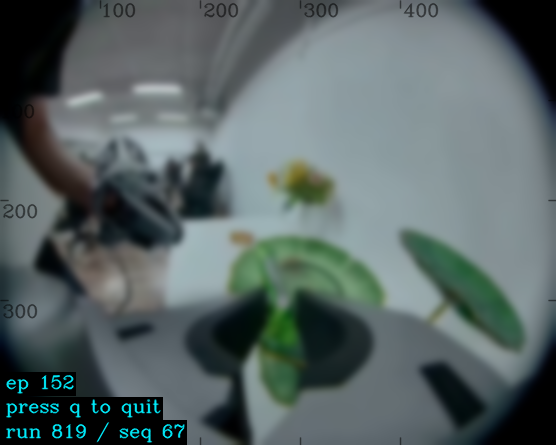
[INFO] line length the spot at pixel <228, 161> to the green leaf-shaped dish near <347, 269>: 2546mm
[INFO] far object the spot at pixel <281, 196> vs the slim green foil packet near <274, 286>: the spot at pixel <281, 196>
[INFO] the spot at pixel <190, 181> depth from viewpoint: 1610mm
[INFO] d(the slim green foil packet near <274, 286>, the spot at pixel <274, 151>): 1039mm
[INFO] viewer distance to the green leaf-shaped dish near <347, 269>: 195mm
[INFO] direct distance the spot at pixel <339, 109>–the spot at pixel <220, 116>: 4394mm
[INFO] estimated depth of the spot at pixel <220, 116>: 3190mm
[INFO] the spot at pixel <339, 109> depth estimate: 460mm
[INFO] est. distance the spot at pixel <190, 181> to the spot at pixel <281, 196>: 1501mm
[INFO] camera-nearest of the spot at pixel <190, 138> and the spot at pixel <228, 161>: the spot at pixel <228, 161>
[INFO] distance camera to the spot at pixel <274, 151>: 947mm
